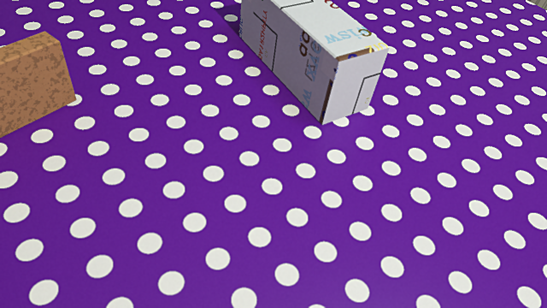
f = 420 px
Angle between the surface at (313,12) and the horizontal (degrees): 0 deg
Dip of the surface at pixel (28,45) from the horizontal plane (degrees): 1 deg
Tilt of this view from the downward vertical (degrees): 44 deg
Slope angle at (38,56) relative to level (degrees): 90 deg
